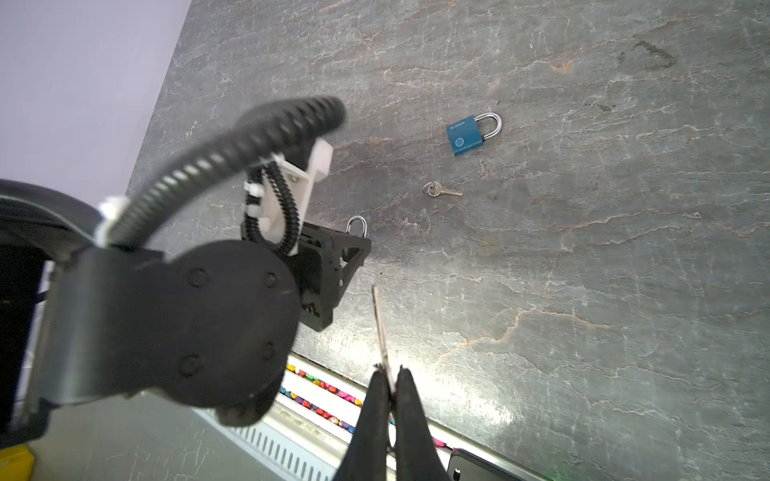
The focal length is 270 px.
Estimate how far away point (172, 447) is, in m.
0.413
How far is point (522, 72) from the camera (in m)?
0.329
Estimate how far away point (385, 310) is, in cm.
33.5
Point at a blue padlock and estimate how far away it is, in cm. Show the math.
Position in the image: (463, 132)
Endpoints: (450, 141), (501, 120)
Size in pixels = sqrt((501 - 450)^2 + (141 - 120)^2) = 55 px
True size ≈ 6.6 cm
Distance from the camera = focal length * true size / size in pixels = 270 * 6.6 / 55 = 32.4 cm
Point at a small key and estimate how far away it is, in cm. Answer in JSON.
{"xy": [434, 189], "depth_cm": 34.0}
